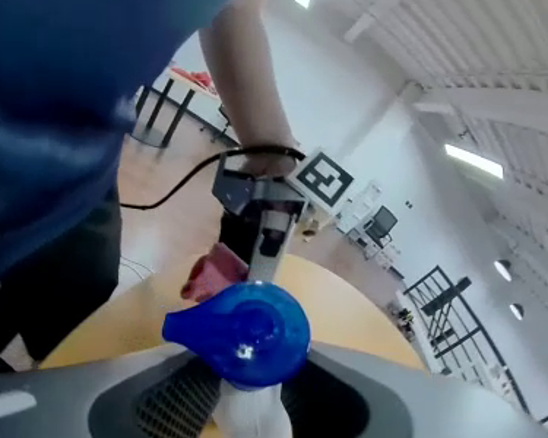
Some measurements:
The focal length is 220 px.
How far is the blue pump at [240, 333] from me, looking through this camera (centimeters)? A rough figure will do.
roughly 7 centimeters

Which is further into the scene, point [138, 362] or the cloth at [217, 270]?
the cloth at [217, 270]

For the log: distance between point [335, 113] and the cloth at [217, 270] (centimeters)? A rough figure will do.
roughly 408 centimeters

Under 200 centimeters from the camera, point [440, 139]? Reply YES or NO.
NO

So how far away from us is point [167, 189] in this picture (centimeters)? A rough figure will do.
roughly 183 centimeters

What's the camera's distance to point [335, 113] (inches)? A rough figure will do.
roughly 144 inches

